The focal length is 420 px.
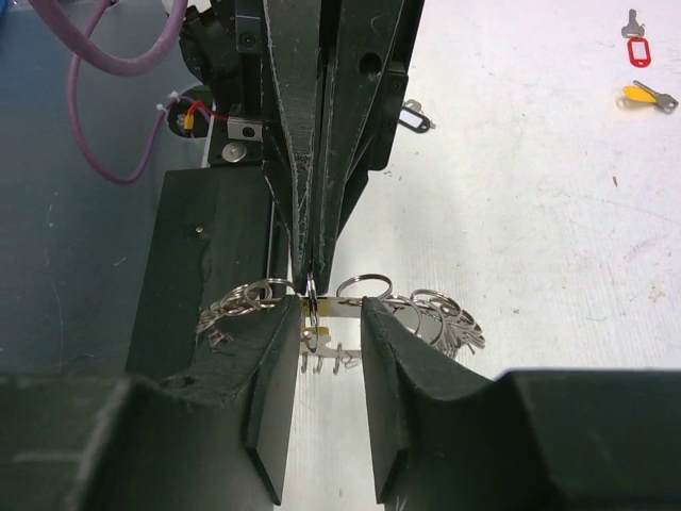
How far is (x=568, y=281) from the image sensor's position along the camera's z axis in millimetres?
395

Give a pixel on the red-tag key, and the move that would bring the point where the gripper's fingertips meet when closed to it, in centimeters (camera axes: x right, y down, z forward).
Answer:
[636,49], offset (36.6, -26.8, 35.5)

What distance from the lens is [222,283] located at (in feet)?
1.426

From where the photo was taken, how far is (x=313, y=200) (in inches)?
5.68

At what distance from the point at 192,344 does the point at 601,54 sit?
58.0cm

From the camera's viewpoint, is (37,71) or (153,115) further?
(37,71)

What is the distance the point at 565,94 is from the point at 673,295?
0.834ft

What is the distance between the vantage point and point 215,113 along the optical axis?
51.8cm

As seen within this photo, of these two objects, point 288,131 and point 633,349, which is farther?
point 633,349

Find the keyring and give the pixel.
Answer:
[436, 315]

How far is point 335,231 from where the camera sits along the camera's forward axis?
0.478ft

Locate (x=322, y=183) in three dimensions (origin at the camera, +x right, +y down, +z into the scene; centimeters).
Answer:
(-0.5, -2.4, 14.4)

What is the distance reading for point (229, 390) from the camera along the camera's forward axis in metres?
0.067

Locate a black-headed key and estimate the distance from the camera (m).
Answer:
[415, 118], 0.496 m

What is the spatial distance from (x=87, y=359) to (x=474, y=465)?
1.534 feet

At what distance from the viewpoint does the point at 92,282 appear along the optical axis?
1.489 ft

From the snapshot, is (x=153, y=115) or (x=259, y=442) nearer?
(x=259, y=442)

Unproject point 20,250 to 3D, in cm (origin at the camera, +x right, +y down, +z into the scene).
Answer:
(-37.1, -0.4, 48.4)

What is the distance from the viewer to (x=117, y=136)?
540 millimetres

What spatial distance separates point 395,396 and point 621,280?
0.412 meters
